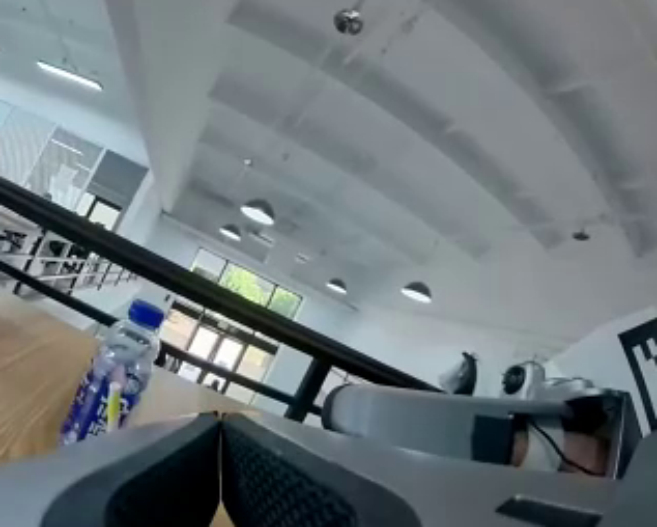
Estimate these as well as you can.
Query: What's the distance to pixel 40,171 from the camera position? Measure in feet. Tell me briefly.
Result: 11.3 feet, roughly.
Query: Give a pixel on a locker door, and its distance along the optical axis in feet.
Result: I'd need a view that shows the locker door, and this one doesn't.
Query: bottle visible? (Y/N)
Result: Y.
